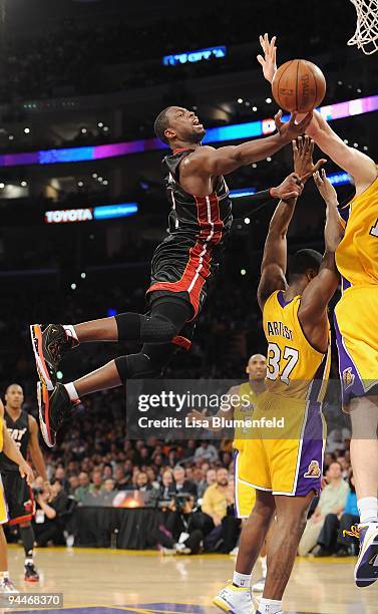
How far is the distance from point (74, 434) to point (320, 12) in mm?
15692

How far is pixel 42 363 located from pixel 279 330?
1.64m

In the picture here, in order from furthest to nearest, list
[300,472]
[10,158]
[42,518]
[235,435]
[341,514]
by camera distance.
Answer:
[10,158] → [42,518] → [341,514] → [235,435] → [300,472]

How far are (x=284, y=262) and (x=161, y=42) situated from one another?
2572cm

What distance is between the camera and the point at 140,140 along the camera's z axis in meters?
29.3

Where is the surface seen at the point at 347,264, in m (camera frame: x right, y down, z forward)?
(0.91, -0.25, 4.89)

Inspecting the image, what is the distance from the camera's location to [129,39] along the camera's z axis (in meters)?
31.3

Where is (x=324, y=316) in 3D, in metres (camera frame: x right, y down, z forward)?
(0.92, 0.06, 5.78)

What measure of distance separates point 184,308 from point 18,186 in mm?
28027

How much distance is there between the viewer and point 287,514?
18.2 ft

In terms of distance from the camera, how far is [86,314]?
2761cm

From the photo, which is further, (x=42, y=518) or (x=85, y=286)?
(x=85, y=286)

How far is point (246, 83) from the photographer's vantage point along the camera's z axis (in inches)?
1131

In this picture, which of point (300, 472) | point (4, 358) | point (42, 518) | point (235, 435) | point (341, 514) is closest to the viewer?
point (300, 472)

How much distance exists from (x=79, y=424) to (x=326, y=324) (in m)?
16.2

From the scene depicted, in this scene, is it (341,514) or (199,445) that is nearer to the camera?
(341,514)

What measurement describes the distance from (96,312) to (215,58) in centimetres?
930

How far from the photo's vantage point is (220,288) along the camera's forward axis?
26.4 metres

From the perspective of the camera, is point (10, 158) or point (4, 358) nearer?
point (4, 358)

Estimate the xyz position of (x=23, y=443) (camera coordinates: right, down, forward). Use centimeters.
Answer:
(-198, 163, 1015)

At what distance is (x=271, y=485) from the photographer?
19.2 feet

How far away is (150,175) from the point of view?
32719 millimetres

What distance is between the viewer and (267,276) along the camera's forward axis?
618 cm
